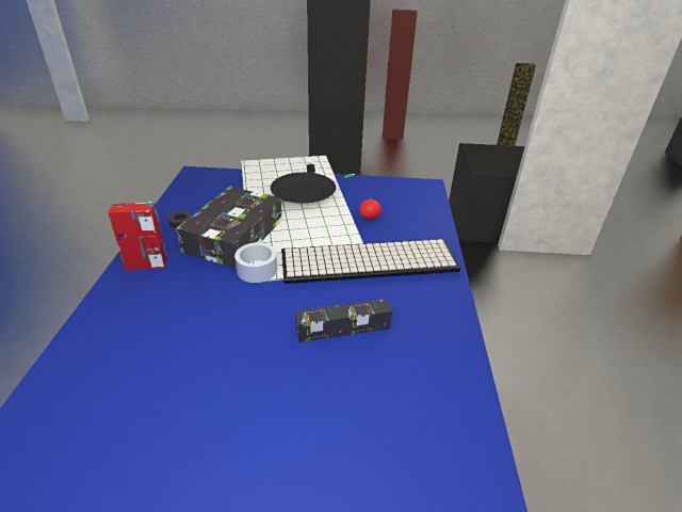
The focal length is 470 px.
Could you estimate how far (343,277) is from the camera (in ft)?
3.675

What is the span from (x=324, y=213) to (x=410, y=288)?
1.279ft

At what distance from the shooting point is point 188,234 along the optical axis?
1148mm

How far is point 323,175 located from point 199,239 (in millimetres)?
524

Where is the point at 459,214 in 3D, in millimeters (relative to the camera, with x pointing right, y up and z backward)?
(645, 223, -2546)

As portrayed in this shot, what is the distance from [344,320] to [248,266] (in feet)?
0.905

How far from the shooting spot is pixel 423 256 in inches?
46.58

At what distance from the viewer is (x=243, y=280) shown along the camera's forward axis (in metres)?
1.113

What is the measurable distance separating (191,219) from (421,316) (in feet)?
2.034

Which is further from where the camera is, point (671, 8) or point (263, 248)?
point (671, 8)

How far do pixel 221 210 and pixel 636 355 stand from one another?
5.844 feet

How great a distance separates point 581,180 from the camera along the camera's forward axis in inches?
89.27

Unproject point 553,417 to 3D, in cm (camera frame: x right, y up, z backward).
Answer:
(76.7, -58.3, -169.4)

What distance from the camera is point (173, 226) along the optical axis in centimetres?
129.0

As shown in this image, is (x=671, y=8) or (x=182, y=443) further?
(x=671, y=8)

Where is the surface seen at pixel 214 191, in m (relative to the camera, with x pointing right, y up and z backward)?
(-0.394, 0.201, -1.465)

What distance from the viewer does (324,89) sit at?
2718 millimetres

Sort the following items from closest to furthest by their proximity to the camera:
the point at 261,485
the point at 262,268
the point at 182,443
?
the point at 261,485
the point at 182,443
the point at 262,268

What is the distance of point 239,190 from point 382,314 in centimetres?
59.3

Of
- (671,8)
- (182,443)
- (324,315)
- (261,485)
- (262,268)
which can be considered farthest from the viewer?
(671,8)

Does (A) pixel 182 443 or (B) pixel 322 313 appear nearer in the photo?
(A) pixel 182 443

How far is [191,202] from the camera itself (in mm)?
1408

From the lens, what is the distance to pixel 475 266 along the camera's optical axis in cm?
241.5
